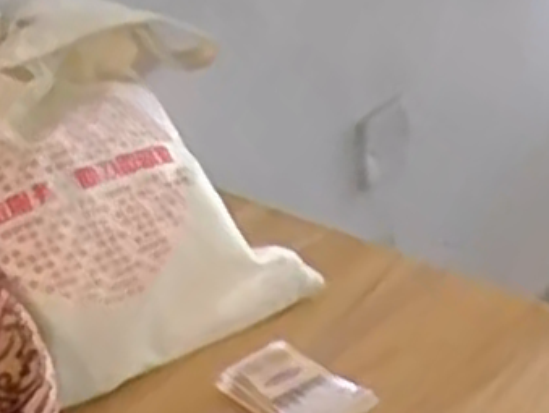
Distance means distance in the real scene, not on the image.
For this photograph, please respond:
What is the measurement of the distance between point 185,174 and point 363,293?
152mm

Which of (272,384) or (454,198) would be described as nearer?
(272,384)

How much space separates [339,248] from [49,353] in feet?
0.81

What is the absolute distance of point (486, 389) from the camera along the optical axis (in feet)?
2.35

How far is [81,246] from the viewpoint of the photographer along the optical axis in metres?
0.76

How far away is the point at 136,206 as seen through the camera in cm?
79.2

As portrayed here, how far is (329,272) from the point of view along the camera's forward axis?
2.786 feet

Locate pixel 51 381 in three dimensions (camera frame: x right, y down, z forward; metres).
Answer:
(-0.138, 0.108, 0.720)

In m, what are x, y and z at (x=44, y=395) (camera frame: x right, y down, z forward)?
(-0.140, 0.116, 0.711)

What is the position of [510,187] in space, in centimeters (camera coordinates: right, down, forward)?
(34.0, -2.8, 165.9)

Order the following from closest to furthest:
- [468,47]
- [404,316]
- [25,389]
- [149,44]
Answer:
[25,389] → [404,316] → [149,44] → [468,47]

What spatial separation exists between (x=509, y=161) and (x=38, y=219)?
1001 mm

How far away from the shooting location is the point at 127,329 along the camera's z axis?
769 mm

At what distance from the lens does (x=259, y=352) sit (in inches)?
30.32

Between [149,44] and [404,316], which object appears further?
[149,44]

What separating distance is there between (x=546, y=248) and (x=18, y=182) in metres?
1.10

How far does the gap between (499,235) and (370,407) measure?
1047 millimetres

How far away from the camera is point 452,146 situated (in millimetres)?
1654

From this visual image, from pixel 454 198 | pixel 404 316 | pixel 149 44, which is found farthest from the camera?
pixel 454 198

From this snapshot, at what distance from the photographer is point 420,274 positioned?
832mm

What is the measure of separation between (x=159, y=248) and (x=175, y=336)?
0.06 m

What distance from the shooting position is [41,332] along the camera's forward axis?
0.73m
